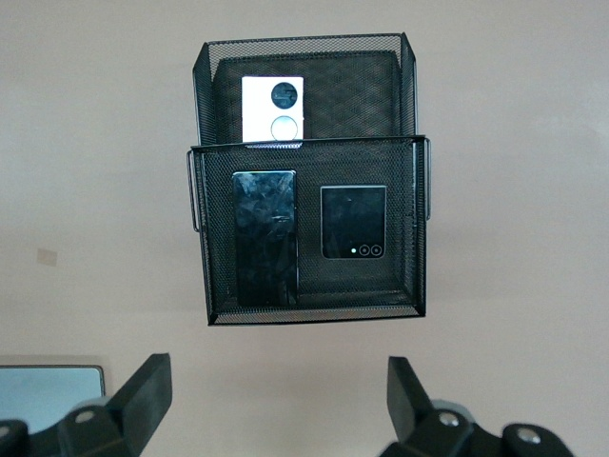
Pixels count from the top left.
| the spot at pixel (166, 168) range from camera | 21 inches |
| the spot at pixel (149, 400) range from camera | 5 inches |
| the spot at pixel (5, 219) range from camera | 22 inches |
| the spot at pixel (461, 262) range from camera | 22 inches |
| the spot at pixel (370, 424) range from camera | 24 inches |
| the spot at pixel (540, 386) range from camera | 23 inches |
